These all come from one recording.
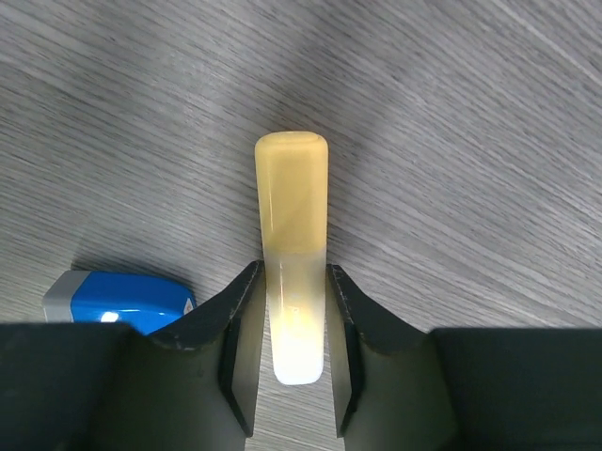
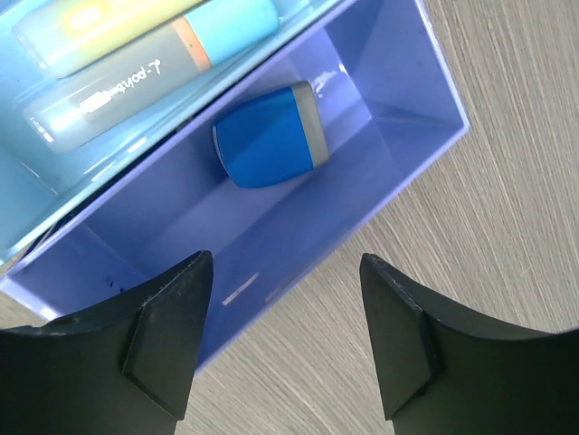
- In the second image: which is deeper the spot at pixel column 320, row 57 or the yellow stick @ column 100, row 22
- The spot at pixel column 320, row 57
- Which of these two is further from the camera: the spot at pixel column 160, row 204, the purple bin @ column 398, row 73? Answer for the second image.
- The spot at pixel column 160, row 204
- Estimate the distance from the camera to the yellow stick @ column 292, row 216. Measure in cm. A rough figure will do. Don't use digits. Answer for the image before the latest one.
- Twelve centimetres
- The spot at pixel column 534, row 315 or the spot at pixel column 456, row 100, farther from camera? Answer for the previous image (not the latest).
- The spot at pixel column 534, row 315
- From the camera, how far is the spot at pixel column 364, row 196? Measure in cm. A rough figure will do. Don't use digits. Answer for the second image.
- Fifteen centimetres
